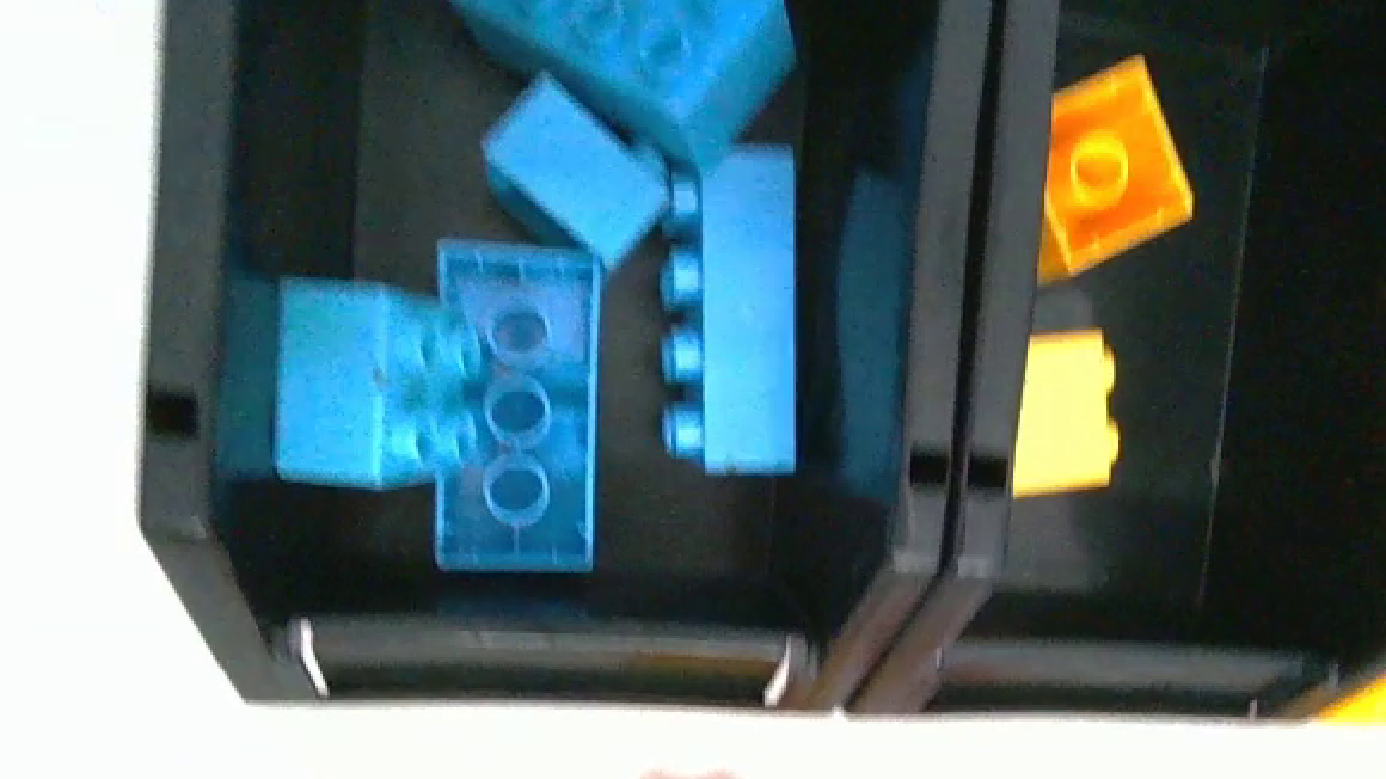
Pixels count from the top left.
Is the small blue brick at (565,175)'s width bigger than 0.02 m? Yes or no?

yes

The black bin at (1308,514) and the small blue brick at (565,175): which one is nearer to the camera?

the small blue brick

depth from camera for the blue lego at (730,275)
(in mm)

approx. 190 mm

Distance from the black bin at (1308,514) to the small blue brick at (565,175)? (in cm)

approx. 18.6 cm

